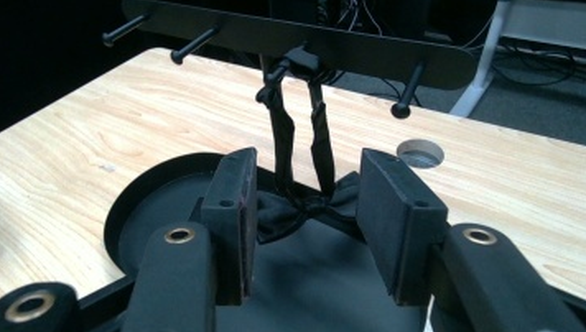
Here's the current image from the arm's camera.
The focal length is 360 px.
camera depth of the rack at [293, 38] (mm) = 210
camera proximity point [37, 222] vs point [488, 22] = point [37, 222]
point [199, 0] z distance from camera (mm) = 1622
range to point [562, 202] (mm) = 333
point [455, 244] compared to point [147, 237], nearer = point [455, 244]
